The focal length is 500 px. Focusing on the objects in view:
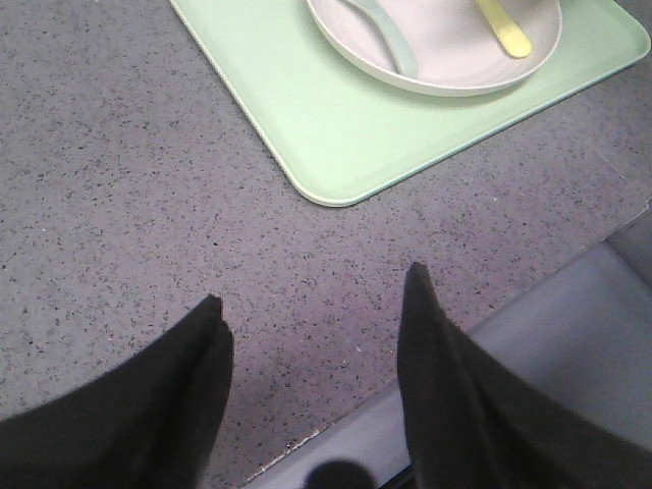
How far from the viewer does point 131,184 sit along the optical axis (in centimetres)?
34.0

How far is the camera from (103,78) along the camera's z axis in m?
0.380

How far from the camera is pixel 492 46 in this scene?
0.440m

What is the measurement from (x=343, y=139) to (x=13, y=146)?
0.751ft

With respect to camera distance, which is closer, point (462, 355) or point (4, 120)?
point (462, 355)

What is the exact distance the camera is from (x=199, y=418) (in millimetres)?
99

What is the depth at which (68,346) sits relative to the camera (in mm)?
286

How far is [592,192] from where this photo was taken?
0.383m

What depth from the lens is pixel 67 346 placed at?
0.286 meters

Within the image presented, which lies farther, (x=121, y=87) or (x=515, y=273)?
(x=121, y=87)

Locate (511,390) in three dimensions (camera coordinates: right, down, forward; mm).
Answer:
(30, 27, 81)

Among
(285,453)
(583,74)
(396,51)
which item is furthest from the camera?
(583,74)

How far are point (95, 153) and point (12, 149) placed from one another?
0.054 metres

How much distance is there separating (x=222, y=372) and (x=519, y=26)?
44.3 cm

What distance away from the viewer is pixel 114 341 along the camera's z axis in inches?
11.43

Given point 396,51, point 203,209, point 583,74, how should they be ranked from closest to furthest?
point 203,209
point 396,51
point 583,74

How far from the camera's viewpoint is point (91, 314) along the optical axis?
0.971ft

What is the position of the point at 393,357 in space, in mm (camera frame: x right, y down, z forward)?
(41, 82, 305)

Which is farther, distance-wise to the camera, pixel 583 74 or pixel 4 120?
pixel 583 74

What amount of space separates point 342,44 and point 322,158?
0.094m

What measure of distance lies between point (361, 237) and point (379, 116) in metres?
0.107

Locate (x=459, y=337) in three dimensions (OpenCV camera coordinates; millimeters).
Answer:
(26, 23, 99)

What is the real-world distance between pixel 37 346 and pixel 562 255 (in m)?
0.340
